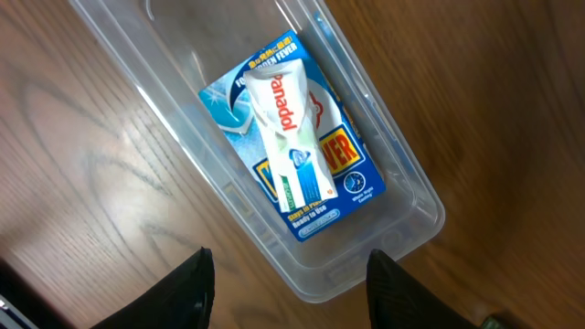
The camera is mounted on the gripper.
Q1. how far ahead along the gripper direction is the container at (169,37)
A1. ~23.3 centimetres

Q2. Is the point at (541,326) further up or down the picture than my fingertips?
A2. down

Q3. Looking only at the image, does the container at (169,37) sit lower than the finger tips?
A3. no

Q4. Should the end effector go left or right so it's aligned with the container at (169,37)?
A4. left

